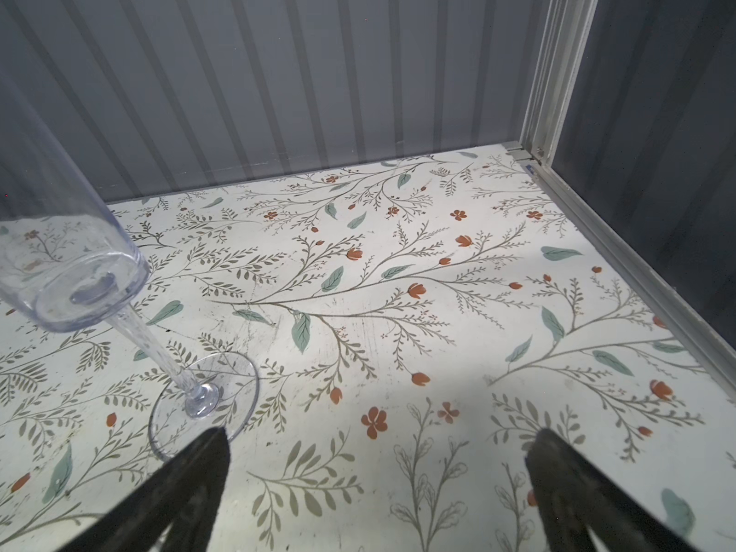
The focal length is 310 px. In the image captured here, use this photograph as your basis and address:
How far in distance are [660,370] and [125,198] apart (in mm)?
642

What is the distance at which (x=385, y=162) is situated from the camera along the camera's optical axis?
16.45 inches

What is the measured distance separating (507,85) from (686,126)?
218mm

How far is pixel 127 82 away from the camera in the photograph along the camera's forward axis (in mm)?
377

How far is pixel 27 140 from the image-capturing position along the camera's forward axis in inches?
4.13

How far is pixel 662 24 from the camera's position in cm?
25.3

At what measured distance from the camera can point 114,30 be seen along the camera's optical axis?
34.3cm

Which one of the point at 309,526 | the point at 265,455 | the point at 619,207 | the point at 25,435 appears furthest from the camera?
the point at 619,207

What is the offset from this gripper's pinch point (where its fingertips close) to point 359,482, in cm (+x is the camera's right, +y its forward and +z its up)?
(-0.7, 7.9, -5.9)

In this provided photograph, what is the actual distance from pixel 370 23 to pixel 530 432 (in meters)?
0.41

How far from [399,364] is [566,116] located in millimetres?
392

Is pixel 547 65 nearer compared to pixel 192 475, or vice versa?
pixel 192 475

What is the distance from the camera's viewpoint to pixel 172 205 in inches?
16.10

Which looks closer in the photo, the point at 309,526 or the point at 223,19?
the point at 309,526

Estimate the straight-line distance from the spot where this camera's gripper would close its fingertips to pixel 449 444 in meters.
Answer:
0.10

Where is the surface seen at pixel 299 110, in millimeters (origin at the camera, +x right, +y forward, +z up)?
(-91, 411, 206)

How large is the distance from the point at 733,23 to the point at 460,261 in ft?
0.80

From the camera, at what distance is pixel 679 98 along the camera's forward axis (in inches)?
9.73

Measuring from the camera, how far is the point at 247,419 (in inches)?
8.11

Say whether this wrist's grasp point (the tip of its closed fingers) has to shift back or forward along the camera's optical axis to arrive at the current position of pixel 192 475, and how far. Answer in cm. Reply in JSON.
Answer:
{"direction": "back", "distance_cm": 1.9}

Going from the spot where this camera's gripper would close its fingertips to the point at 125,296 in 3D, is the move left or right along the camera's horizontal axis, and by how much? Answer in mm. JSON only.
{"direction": "left", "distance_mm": 109}

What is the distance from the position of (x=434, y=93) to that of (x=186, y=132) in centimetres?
33.6

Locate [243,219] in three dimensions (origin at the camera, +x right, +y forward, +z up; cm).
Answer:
(-14.5, 36.7, 6.2)

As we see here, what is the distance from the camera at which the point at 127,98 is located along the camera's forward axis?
15.31 inches

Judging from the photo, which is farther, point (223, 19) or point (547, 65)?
point (547, 65)

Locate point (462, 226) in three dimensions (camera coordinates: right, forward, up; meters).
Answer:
(0.095, 0.308, 0.047)

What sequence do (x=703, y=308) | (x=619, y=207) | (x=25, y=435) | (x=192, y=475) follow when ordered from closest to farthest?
(x=192, y=475) → (x=25, y=435) → (x=703, y=308) → (x=619, y=207)
